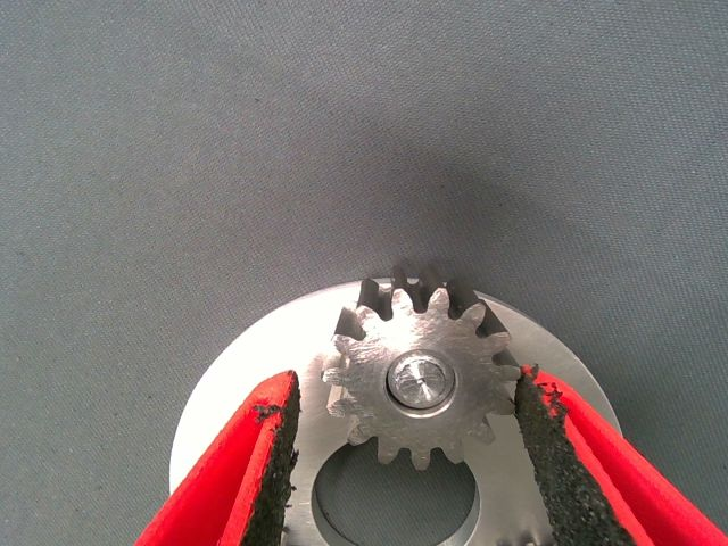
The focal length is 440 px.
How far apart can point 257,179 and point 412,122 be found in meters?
0.04

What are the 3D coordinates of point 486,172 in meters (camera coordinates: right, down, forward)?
(0.031, -0.026, 0.118)

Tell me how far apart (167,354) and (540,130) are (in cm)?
12.4

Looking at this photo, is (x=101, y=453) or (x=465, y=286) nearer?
(x=465, y=286)

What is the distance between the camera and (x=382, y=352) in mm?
90

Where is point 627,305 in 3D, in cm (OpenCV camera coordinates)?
(7.4, 1.1, 12.6)

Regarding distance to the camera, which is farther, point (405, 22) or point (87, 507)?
point (87, 507)

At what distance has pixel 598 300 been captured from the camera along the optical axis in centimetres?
12.5

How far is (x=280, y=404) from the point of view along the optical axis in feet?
0.27

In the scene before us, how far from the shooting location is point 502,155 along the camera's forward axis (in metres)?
0.12

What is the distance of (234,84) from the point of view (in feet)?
0.37

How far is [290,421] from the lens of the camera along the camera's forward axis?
84mm

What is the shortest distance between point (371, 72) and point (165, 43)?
54 millimetres

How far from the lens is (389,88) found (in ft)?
0.37

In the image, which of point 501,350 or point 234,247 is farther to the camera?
point 234,247

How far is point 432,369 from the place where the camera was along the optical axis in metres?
0.09

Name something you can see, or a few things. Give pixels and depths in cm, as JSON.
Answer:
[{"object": "light pin", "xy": [419, 381], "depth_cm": 9.2}]

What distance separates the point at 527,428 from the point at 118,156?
12.2 cm
